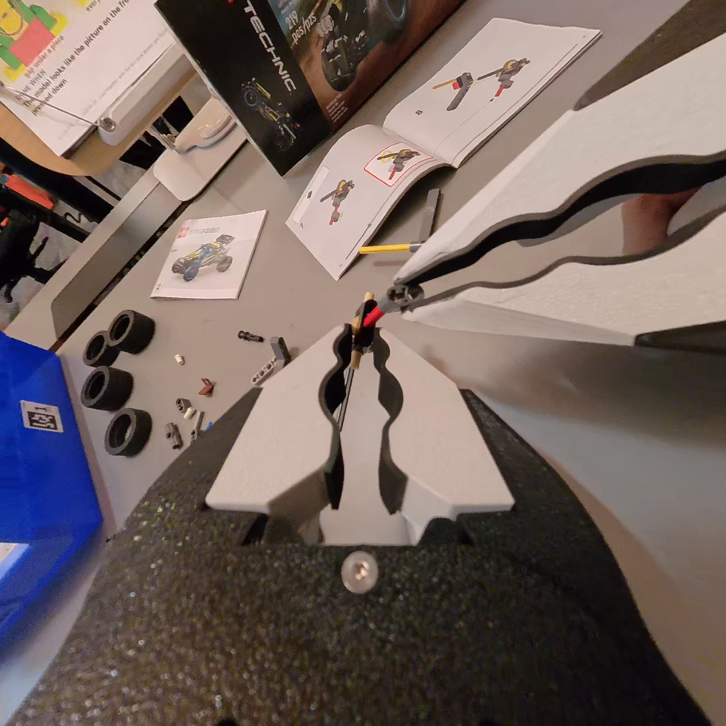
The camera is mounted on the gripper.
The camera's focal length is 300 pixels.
**Find the depth of the spot at (565, 269). (Unit: inches)**
3.2 in

**Find the depth of the spot at (392, 377). (Unit: inches)**
4.0 in

**Find the depth of the spot at (602, 401). (Unit: inches)**
6.1 in

**Find the depth of the spot at (121, 346). (Unit: inches)**
12.3 in

